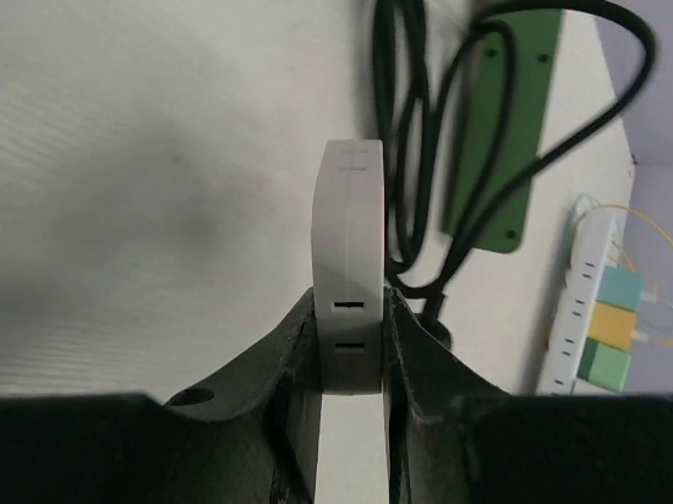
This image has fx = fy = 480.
**Question:** Of the white power strip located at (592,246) and the white plug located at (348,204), how many sit further left in the photo than the white plug: one or none?
(A) none
(B) one
**Answer:** (A) none

**Question:** Someone facing the camera is told to glance toward the white power strip. With 12 o'clock straight ahead, should they glance nearer 3 o'clock or 9 o'clock?
(A) 3 o'clock
(B) 9 o'clock
**Answer:** (B) 9 o'clock

